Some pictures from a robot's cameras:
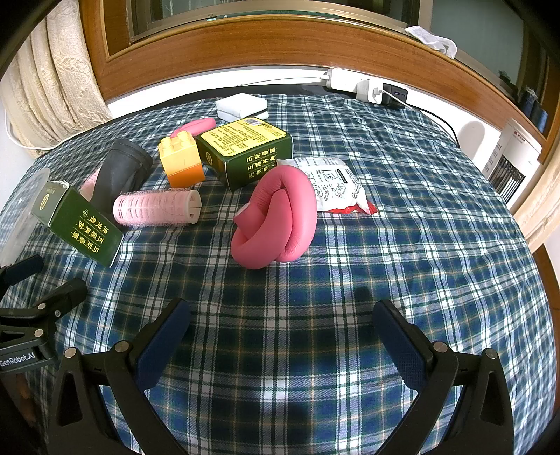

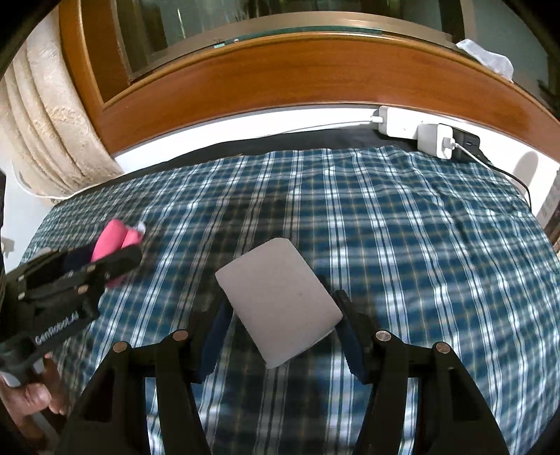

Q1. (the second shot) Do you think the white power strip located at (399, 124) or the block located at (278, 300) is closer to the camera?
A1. The block sits closer.

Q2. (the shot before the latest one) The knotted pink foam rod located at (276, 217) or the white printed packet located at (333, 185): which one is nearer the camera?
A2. That would be the knotted pink foam rod.

